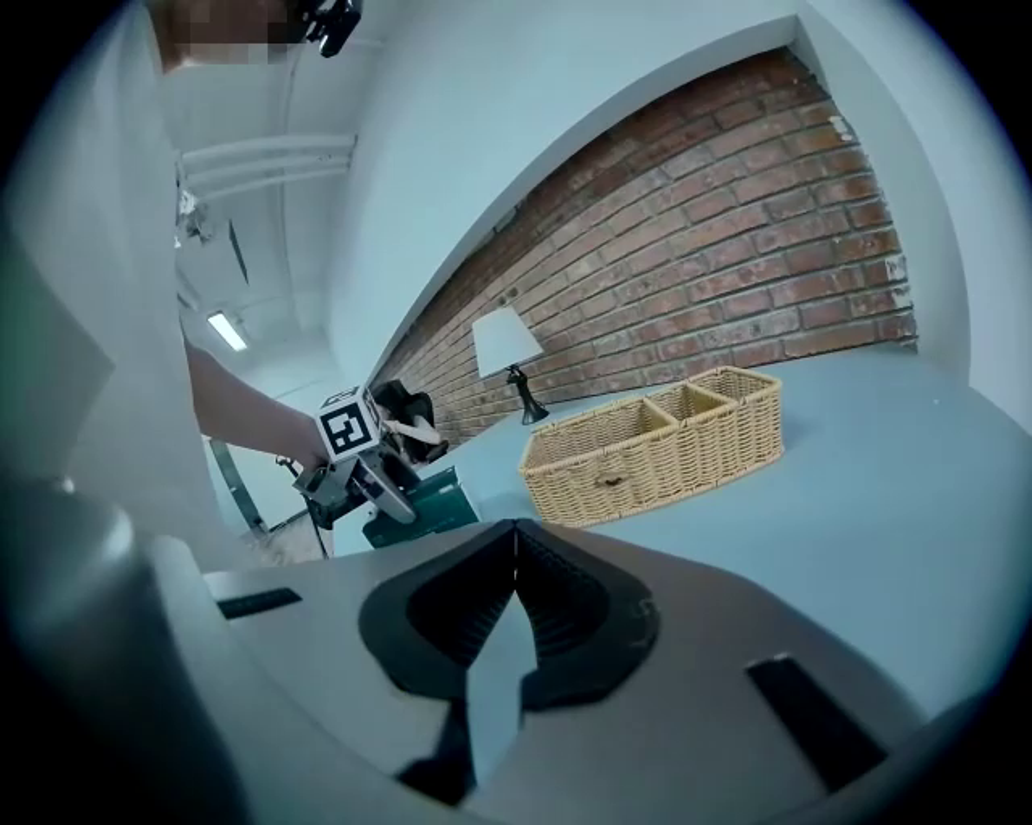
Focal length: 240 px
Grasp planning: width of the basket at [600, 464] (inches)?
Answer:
roughly 6.3in
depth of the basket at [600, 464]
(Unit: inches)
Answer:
roughly 9.3in
